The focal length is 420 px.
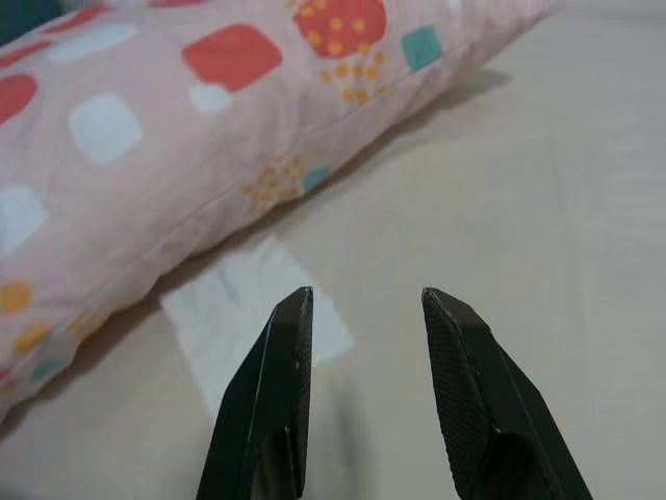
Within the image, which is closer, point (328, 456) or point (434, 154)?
point (328, 456)

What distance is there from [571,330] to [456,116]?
243 millimetres

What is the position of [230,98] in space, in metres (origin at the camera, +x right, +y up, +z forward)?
(-0.066, 0.092, 0.270)

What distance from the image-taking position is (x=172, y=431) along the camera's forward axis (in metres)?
0.247

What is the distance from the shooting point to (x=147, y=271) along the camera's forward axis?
0.257m

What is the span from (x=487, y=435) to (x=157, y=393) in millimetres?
242

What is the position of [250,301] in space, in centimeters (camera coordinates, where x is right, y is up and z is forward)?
(-5.8, -3.9, 29.3)

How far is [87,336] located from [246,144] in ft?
0.497

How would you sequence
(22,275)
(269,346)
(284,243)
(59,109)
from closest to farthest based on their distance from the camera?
(269,346) → (22,275) → (59,109) → (284,243)

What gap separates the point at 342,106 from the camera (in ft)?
1.010

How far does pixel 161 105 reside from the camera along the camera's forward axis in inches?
10.12

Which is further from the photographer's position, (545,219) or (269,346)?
(545,219)

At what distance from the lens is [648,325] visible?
0.281 metres

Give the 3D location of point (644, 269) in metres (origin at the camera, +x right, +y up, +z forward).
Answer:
(0.226, -0.018, 0.312)

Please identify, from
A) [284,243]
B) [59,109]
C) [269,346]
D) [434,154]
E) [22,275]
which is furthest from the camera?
[434,154]

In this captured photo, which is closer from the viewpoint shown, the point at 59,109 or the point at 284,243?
the point at 59,109

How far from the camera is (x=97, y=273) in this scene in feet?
0.769

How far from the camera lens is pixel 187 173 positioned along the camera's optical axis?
0.840 feet

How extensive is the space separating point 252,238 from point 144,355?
110 millimetres

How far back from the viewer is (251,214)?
0.304m

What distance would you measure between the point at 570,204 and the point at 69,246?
1.204 feet

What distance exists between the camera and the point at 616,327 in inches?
11.01

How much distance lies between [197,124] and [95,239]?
0.290 ft
